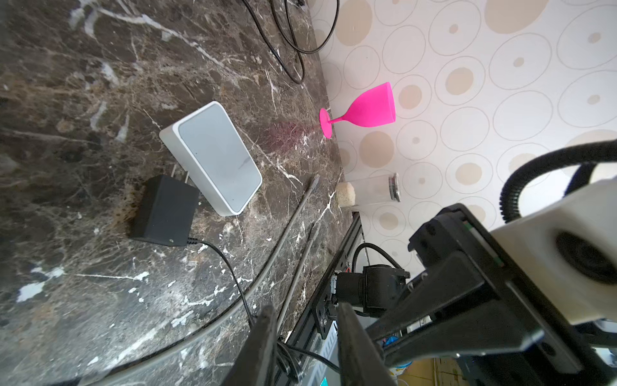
> Would taping a card over the right half of the image leave the black adapter at (163, 211) mostly uncovered?
yes
> Does the black adapter at (163, 211) lie within pixel columns 0 to width / 2?
yes
